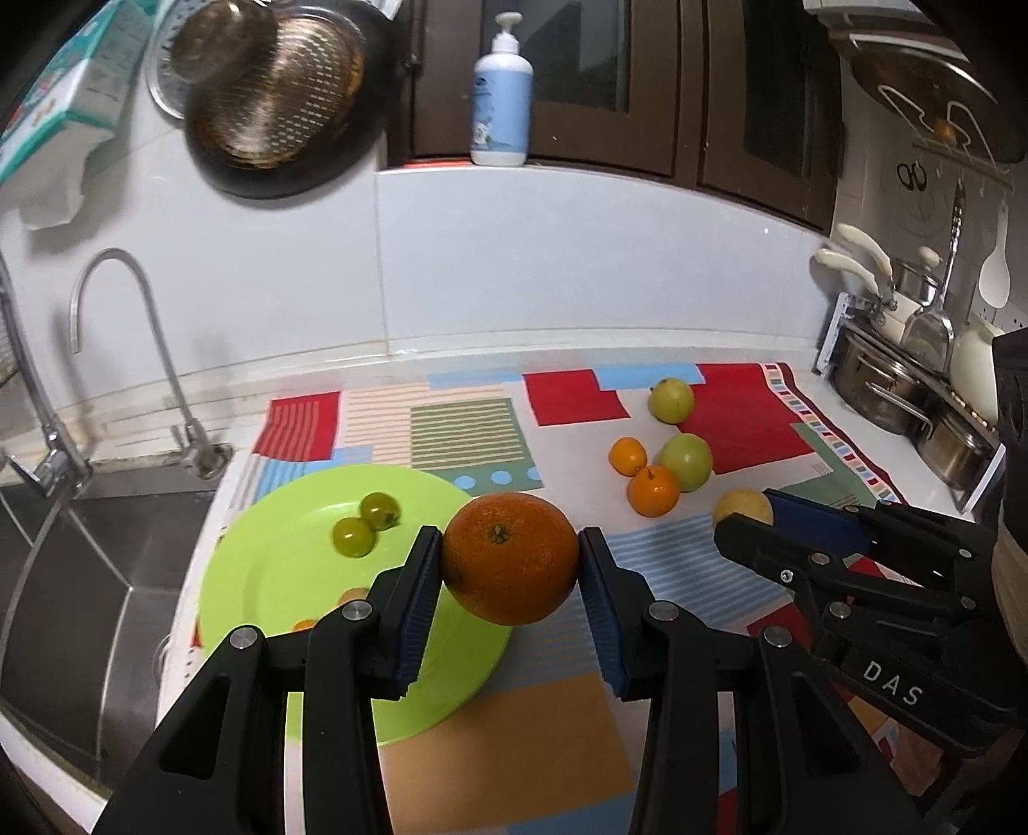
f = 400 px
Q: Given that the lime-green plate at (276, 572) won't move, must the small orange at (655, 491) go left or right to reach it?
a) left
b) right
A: a
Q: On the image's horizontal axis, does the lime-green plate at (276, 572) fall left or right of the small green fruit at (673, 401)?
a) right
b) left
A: b
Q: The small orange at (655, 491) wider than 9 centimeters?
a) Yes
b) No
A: b
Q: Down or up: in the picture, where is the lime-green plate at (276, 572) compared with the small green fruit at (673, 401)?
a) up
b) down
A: b
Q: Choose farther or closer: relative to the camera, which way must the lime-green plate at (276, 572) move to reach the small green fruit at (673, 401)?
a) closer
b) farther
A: b
